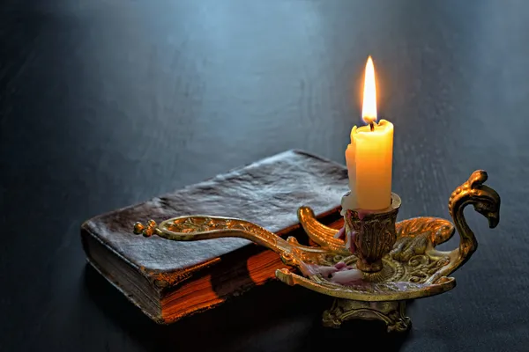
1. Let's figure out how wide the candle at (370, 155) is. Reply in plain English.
The candle at (370, 155) is approximately 2.4 cm in width.
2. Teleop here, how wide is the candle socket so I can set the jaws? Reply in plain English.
A gripper closing on the candle socket needs an opening of about 2.8 cm.
